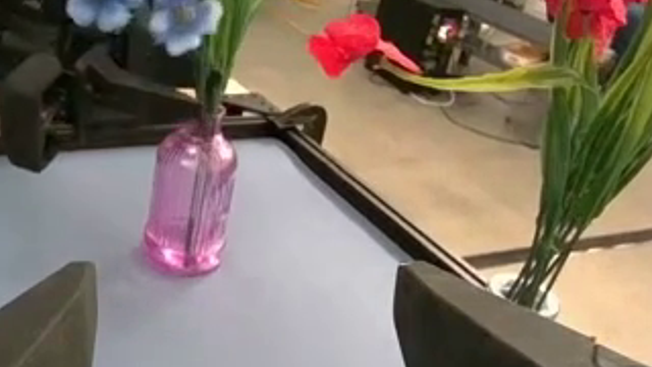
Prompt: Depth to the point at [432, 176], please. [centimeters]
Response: About 305.3 cm

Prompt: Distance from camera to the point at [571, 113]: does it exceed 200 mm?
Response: Yep

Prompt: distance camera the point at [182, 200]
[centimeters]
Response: About 48.0 cm

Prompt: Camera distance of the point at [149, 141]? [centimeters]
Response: About 69.2 cm

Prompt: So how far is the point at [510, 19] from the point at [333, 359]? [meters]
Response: About 3.538 m

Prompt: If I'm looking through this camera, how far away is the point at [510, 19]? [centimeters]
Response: About 372.7 cm

